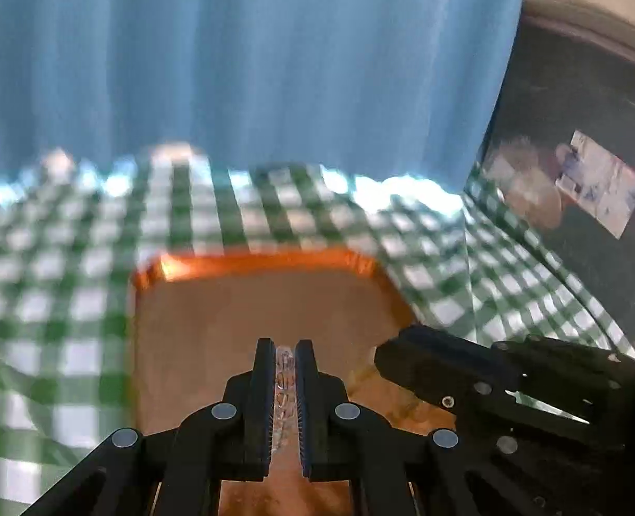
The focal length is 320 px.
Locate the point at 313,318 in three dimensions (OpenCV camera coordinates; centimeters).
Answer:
(-0.3, 5.5, 28.6)

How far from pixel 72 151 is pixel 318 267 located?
400 millimetres

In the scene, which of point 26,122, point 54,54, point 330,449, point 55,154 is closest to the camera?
point 330,449

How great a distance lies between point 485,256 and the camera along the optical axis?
453 millimetres

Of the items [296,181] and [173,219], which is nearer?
[173,219]

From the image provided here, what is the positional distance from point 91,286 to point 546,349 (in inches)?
12.97

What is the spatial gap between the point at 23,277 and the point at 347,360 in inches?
12.76

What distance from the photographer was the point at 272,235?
1.195 feet

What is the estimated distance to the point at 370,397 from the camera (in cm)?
23.2

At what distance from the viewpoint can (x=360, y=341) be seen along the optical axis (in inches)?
10.91

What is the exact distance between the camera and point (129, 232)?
30.6 cm

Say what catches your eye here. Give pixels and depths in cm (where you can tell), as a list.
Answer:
- sticker (594, 182)
- orange-brown tray (260, 270): 31.6 cm
- clear bead bracelet (285, 379)
- blue curtain (202, 41): 34.0 cm

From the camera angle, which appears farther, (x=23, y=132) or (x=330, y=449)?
(x=23, y=132)

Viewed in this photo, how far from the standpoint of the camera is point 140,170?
42.0cm

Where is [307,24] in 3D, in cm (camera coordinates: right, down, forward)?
(-0.4, -29.0, 32.2)

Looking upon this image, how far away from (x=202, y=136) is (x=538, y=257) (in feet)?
1.935

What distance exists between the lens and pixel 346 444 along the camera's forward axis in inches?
2.63

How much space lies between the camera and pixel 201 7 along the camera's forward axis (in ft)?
1.003
